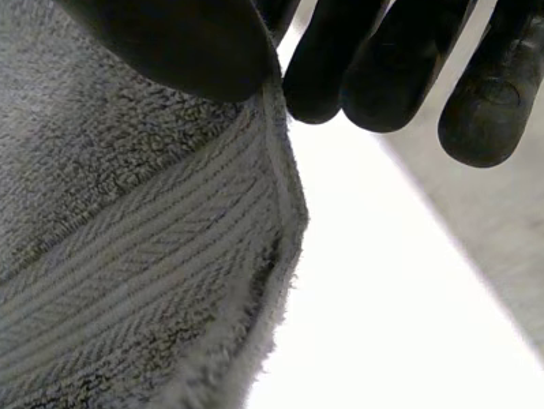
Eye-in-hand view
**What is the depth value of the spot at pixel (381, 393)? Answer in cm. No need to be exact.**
49 cm

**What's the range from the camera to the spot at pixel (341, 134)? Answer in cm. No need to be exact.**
69 cm

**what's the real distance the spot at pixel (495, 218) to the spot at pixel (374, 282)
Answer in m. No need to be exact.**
0.23 m

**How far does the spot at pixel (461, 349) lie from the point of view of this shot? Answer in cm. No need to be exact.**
60 cm

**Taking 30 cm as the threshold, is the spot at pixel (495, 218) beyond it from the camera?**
yes

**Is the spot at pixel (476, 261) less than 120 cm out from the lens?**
yes

